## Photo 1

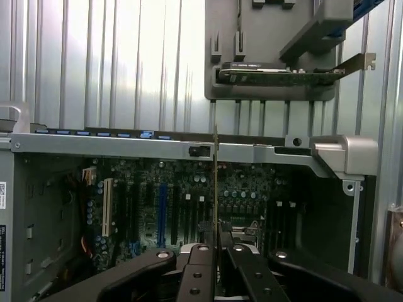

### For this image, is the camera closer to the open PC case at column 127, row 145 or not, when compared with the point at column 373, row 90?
yes

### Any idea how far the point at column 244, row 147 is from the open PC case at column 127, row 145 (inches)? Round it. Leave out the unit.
4

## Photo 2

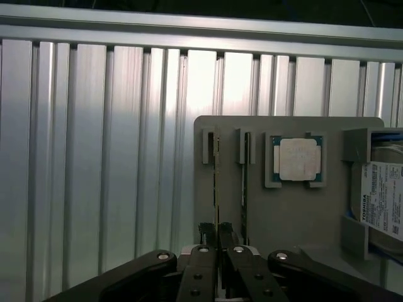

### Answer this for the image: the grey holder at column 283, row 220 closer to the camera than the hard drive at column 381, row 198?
no

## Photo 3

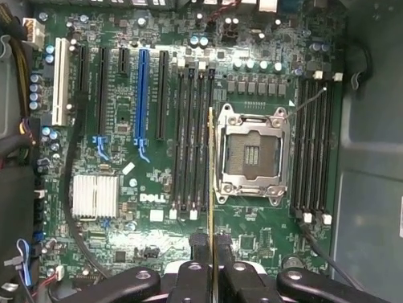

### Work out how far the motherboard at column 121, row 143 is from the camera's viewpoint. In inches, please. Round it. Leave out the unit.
13

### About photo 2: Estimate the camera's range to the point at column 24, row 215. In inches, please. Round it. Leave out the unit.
11

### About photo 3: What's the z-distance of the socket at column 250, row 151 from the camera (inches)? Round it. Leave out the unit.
13

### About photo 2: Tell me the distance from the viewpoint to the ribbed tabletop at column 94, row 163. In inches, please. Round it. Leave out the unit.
11

